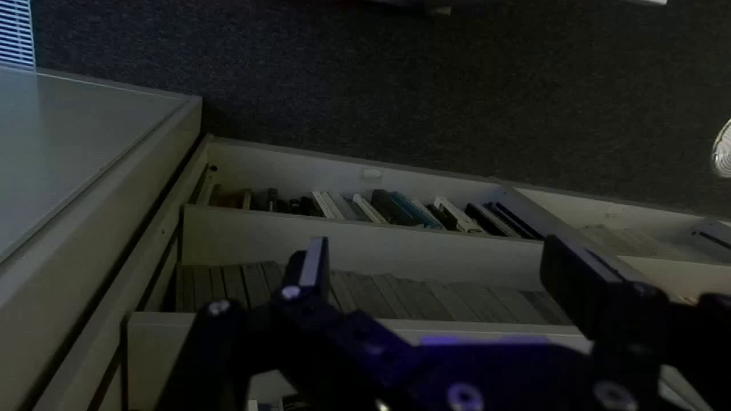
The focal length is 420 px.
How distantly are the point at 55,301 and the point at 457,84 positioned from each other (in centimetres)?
120.6

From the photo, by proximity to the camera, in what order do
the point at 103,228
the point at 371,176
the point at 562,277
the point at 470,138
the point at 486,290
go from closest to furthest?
the point at 562,277, the point at 103,228, the point at 486,290, the point at 371,176, the point at 470,138

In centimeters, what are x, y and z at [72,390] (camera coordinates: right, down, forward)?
(-27.4, 17.0, 38.9)

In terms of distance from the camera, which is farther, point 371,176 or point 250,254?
point 371,176

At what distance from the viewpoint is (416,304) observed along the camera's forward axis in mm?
1015

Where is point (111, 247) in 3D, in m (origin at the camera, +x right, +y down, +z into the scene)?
(-0.329, 0.052, 0.538)

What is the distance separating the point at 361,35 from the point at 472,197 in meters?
0.640

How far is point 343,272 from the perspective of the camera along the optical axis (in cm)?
106.8

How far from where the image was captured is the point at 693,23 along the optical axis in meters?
1.438

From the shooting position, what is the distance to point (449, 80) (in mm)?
1321

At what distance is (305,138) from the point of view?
50.95 inches

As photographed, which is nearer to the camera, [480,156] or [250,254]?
[250,254]

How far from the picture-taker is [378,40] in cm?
121.6

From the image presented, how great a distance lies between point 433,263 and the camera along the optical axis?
1.116 metres

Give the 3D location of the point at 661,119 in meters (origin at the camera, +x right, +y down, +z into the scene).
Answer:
(1.122, -0.334, 1.592)

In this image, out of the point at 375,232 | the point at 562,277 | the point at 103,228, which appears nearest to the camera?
the point at 562,277

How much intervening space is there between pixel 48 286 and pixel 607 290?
0.444 meters

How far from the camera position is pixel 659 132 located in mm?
1620

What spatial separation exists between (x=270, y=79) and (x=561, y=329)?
0.968 meters

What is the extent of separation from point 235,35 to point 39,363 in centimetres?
96.6

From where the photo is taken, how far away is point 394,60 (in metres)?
1.253

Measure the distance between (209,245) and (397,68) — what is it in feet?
2.492
